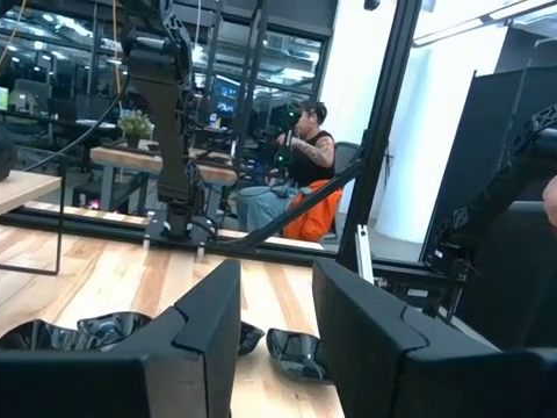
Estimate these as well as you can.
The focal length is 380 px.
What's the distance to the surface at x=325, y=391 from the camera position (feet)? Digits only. 1.4
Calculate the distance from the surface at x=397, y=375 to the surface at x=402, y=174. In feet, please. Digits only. 13.1
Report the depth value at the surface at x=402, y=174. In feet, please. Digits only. 12.7
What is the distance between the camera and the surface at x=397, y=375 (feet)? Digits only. 0.2
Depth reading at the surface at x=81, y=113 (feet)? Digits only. 12.5
